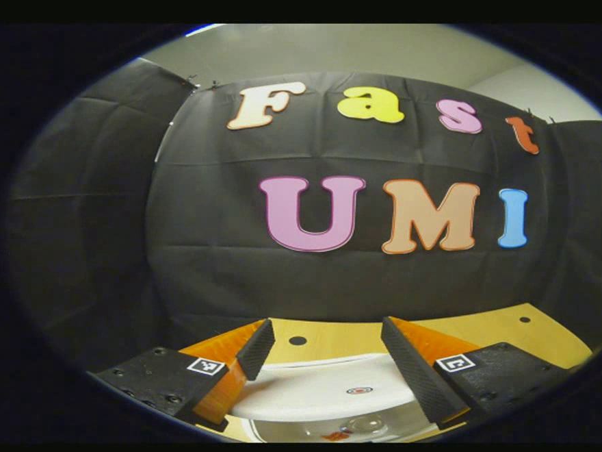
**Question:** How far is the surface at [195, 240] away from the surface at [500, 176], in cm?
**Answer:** 122.3

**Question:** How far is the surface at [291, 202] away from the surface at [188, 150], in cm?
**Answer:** 51.0

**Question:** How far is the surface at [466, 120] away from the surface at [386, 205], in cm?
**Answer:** 58.5

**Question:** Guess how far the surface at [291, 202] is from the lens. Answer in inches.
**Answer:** 27.9

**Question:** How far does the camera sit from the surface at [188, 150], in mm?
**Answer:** 750

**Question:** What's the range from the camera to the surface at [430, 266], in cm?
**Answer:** 65.3

